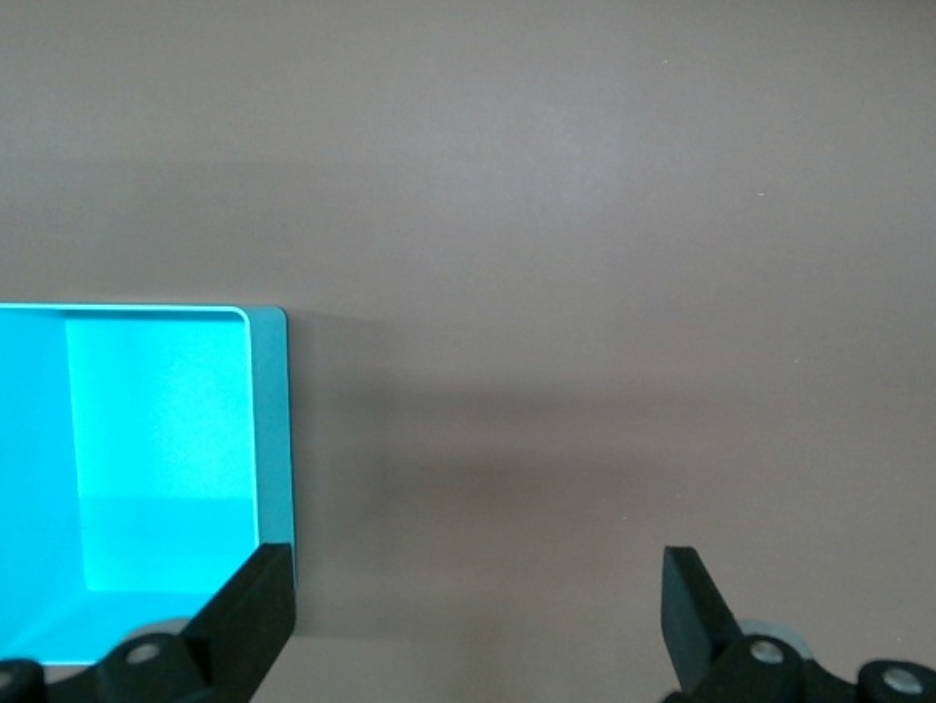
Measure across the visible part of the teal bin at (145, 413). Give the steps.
True size ≈ 31.6 cm
Opposite edges: (146, 305), (146, 623)
Apparent size = 623 − 305 = 318 px
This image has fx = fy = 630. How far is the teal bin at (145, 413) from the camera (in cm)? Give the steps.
Depth = focal length × true size ÷ apparent size = 630 × 31.6 ÷ 318 = 62.6 cm
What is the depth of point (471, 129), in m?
0.592
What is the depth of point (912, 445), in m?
0.620
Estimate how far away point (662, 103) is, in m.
0.586
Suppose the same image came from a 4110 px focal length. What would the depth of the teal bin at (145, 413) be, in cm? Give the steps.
Depth = focal length × true size ÷ apparent size = 4110 × 31.6 ÷ 318 = 408.4 cm
